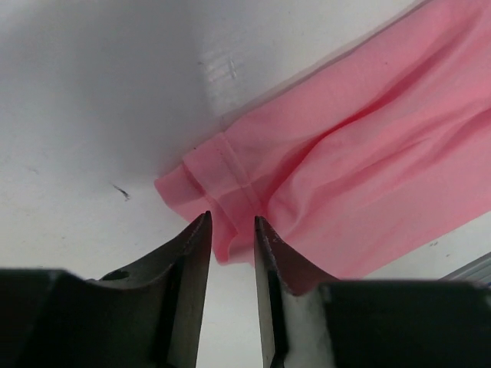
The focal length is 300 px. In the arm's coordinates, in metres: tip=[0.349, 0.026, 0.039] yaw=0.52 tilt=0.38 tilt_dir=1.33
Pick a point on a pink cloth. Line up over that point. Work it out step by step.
Pink cloth: pixel (364, 164)
Going straight down, the gripper lands at: (221, 189)
Gap right in the image: about 0.095 m
Gap up in the image: about 0.000 m
Image right, in the arm's axes = (cos(yaw), sin(yaw)) = (cos(0.52), sin(0.52)) = (0.868, 0.497)
Image up, in the arm's axes = (-sin(yaw), cos(yaw)) = (-0.497, 0.868)
Move = gap right * image right + gap up * image up = 0.095 * (0.868, 0.497) + 0.000 * (-0.497, 0.868) = (0.082, 0.047) m
Goal = tip + move = (0.349, 0.026) + (0.082, 0.047) = (0.431, 0.073) m
Length of the move = sqrt(0.082^2 + 0.047^2) = 0.095 m
Lined up already (within 0.02 m)? 0.095 >= 0.02, so no
